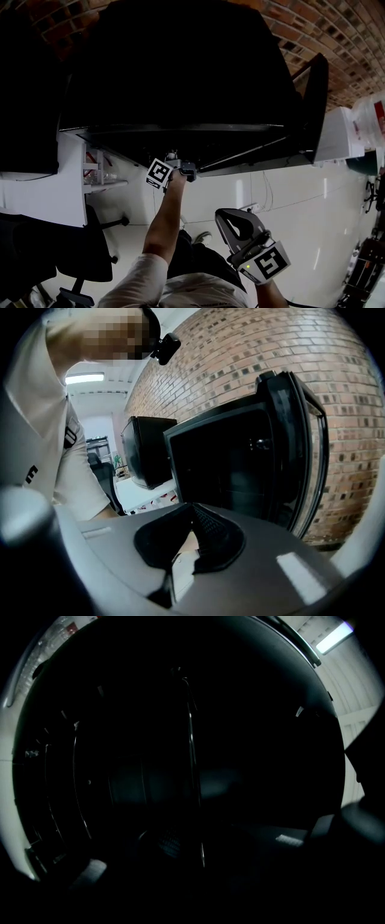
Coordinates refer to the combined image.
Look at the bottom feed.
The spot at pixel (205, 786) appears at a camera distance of 32.9 cm.
